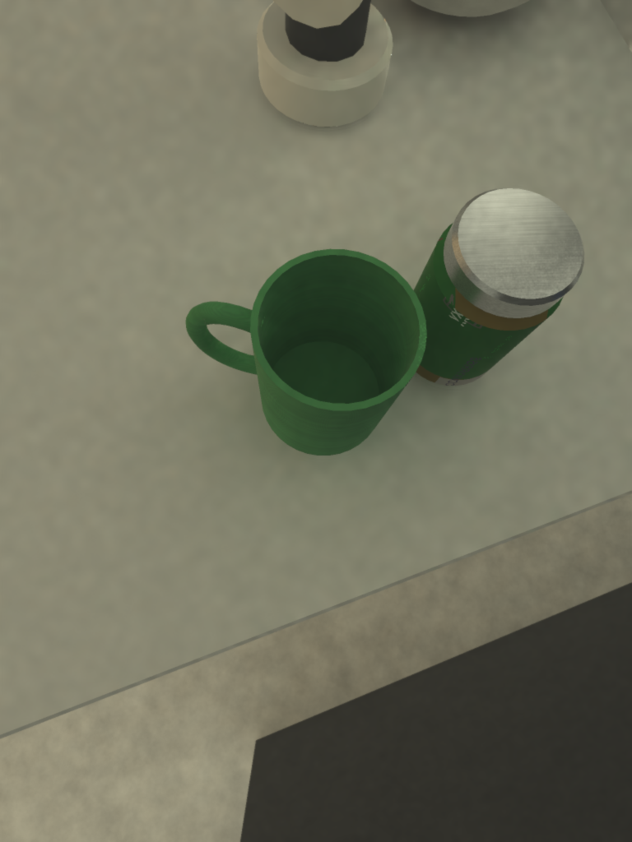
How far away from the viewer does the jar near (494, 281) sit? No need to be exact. Around 20 centimetres.
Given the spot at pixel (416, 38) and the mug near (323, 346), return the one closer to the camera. the mug near (323, 346)
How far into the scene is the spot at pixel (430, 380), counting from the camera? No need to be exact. I'd say 28 centimetres.
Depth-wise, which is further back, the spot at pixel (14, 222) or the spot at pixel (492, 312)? The farther one is the spot at pixel (14, 222).
